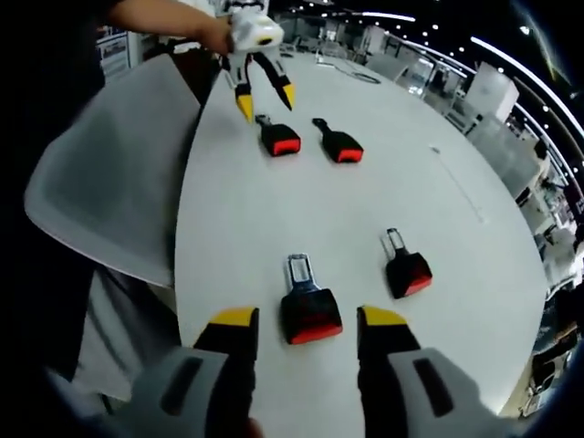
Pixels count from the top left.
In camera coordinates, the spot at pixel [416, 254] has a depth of 19.7 cm.
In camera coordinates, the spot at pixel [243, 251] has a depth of 20.1 cm.
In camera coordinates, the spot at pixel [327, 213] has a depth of 24.4 cm.
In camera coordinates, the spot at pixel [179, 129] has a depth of 30.1 cm.
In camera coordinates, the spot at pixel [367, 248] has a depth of 22.4 cm.
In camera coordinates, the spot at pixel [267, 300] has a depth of 17.7 cm.
